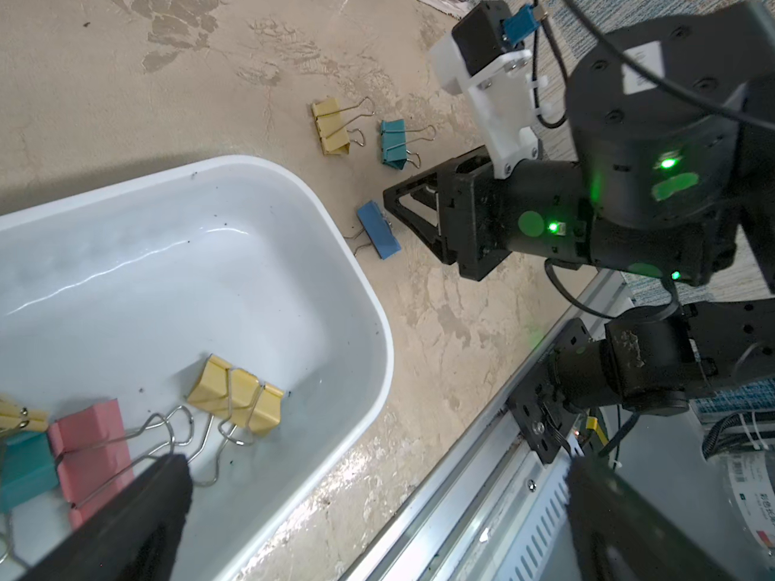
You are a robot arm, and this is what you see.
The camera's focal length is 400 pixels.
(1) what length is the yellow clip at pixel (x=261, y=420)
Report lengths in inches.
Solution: 2 in.
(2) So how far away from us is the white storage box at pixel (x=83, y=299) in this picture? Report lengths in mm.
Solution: 214 mm.
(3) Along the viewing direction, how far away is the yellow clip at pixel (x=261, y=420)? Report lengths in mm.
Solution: 230 mm.
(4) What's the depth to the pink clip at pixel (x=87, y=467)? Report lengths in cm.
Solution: 18 cm.
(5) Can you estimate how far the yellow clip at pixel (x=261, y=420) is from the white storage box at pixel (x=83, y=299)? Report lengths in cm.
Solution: 11 cm.
